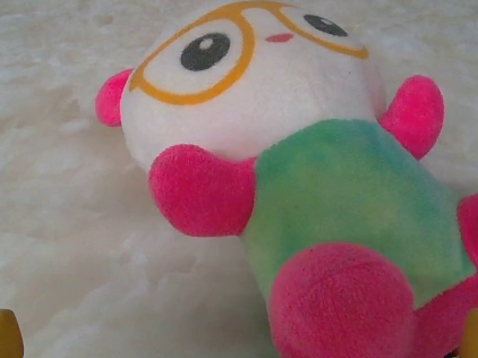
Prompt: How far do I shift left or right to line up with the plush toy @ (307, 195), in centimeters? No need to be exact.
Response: right 2 centimetres

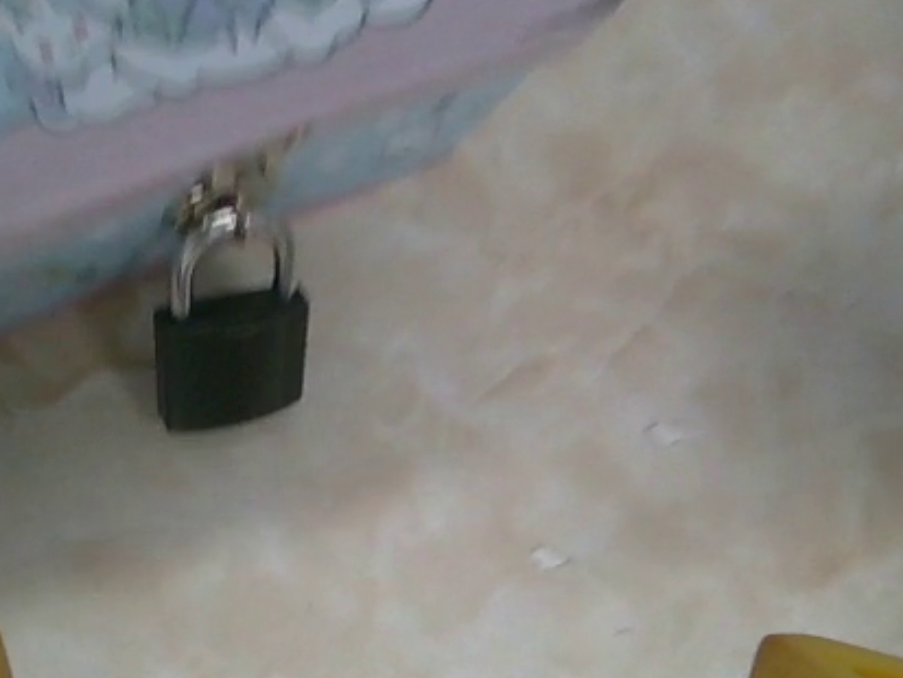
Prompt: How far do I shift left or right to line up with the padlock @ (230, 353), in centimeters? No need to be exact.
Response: left 3 centimetres

